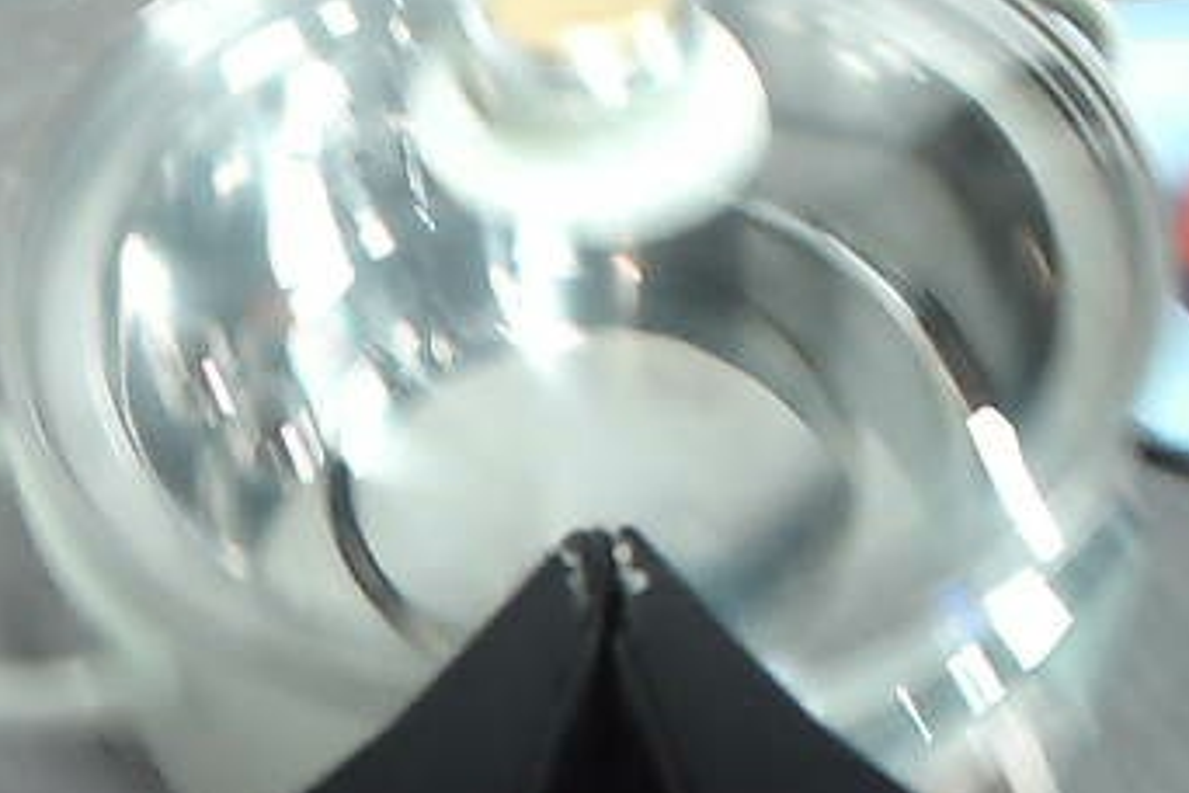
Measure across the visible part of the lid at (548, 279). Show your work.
Physical size ≈ 23.7 cm
Edge pixels: (2, 248), (1151, 314)
Apparent size = √((1151 − 2)² + (314 − 248)²) = 1151 px
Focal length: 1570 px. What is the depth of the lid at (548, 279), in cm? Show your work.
Distance from the camera = focal length × physical size / apparent size = 1570 × 23.7 / 1151 = 32.3 cm
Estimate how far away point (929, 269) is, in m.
0.408
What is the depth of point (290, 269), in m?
0.404
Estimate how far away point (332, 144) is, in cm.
40.5
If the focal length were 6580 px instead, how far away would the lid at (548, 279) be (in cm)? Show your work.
Distance from the camera = focal length × physical size / apparent size = 6580 × 23.7 / 1151 = 135.5 cm
